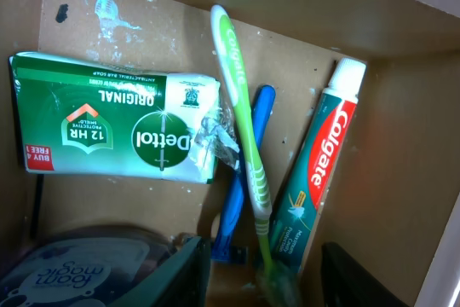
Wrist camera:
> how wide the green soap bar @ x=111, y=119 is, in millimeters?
~51 millimeters
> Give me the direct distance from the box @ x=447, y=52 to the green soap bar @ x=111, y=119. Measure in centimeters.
~15.1 centimeters
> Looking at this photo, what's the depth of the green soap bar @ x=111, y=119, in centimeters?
~12.6 centimeters
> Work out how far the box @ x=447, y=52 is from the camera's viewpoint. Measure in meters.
~0.117 meters
